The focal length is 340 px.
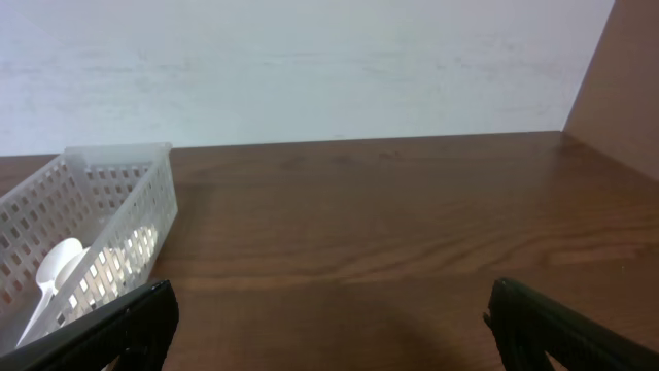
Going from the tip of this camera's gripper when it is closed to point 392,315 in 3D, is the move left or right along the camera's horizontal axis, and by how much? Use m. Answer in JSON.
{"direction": "right", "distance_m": 0.058}

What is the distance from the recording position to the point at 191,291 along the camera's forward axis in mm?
319

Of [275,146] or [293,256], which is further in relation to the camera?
[275,146]

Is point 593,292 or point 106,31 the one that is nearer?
point 593,292

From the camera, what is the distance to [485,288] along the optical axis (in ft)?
1.044

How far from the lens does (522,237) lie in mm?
383

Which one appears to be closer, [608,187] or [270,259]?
[270,259]

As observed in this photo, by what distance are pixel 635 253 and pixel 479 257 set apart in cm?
17.1

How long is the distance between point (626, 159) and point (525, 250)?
34.1 centimetres

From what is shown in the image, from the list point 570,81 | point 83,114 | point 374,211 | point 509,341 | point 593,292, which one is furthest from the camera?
point 570,81

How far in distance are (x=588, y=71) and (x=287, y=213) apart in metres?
0.614

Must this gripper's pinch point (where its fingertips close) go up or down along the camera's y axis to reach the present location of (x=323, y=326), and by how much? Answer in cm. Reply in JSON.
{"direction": "down", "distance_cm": 8.6}

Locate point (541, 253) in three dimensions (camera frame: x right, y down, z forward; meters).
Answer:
(0.232, 0.075, 0.359)

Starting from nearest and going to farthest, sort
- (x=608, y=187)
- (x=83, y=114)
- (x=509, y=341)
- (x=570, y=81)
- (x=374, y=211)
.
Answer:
(x=509, y=341) → (x=374, y=211) → (x=608, y=187) → (x=83, y=114) → (x=570, y=81)

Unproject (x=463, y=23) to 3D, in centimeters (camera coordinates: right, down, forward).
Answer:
(22.9, -26.8, 55.3)

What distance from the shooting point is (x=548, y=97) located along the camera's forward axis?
2.083ft

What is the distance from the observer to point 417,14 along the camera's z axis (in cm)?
53.9

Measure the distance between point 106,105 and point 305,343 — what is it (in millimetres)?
524

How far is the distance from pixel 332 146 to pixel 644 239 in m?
0.440

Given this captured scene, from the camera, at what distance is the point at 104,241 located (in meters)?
0.248

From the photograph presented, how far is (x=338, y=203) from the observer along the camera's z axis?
44.6 cm

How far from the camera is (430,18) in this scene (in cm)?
54.4

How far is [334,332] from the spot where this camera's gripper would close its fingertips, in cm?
20.5

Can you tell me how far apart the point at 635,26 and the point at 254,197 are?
2.127ft

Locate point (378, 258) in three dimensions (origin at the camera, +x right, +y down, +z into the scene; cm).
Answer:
(5.5, 7.9, 35.6)

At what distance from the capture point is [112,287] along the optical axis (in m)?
0.261

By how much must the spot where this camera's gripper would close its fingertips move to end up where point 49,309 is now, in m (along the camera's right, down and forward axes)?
(-0.160, 0.038, 0.097)
